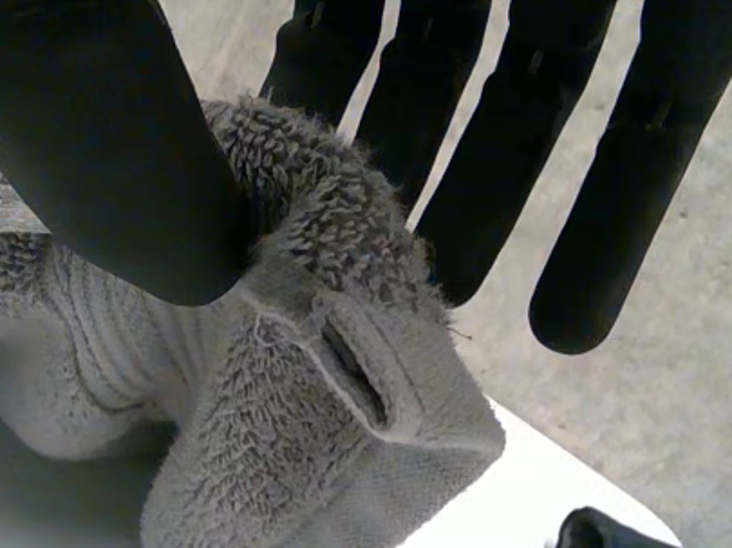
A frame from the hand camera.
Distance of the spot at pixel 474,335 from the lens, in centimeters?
It's roughly 71.7 centimeters from the lens.

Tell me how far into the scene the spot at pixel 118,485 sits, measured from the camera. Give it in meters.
Roughly 0.337 meters from the viewpoint.

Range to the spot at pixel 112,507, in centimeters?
32.5 centimeters.

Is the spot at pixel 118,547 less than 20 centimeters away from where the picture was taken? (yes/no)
no

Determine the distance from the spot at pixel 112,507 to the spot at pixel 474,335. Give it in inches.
Close to 17.9 inches.

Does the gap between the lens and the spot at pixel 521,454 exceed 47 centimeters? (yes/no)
yes

